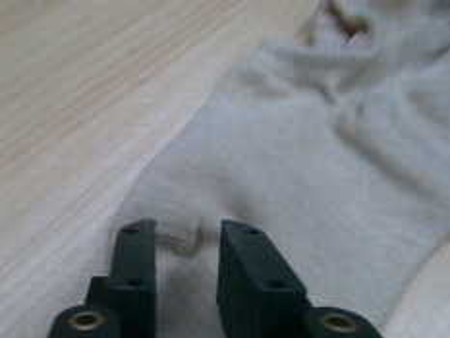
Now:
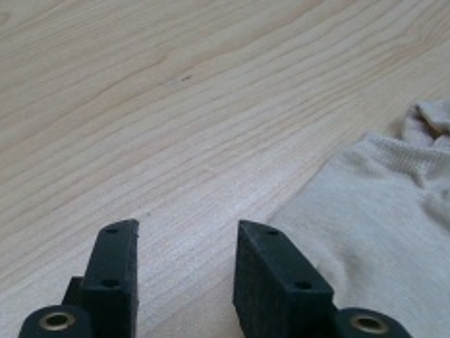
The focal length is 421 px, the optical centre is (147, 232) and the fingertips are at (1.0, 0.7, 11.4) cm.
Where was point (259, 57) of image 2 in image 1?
out of view
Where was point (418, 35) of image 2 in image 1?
out of view
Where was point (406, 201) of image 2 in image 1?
[314, 125]
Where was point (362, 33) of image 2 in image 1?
out of view
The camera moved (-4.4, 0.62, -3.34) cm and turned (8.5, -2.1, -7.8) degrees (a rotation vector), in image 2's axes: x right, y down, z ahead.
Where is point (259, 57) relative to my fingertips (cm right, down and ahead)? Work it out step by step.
Match in image 1: out of view, so can't triangulate
Depth ≈ 23.1 cm
Right of the camera = (x - centre x) × depth / focal length = (259 - 147) × 23.1 / 421 = 6.1 cm
Down from the camera = (y - centre y) × depth / focal length = (57 - 232) × 23.1 / 421 = -9.6 cm
Offset = (right, down, depth) - fingertips = (6.1, -9.6, 23.1) - (1.0, 0.7, 11.4) = (5.1, -10.3, 11.7) cm
Between the fingers? no
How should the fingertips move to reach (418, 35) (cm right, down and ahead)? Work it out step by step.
Match in image 1: out of view, so can't triangulate
Depth ≈ 24.1 cm
Right of the camera ≈ 15.7 cm
Down from the camera ≈ -11.4 cm
Offset = (right, down, depth) - fingertips = (15.7, -11.4, 24.1) - (1.0, 0.7, 11.4) = (14.7, -12.1, 12.7) cm
Between the fingers? no
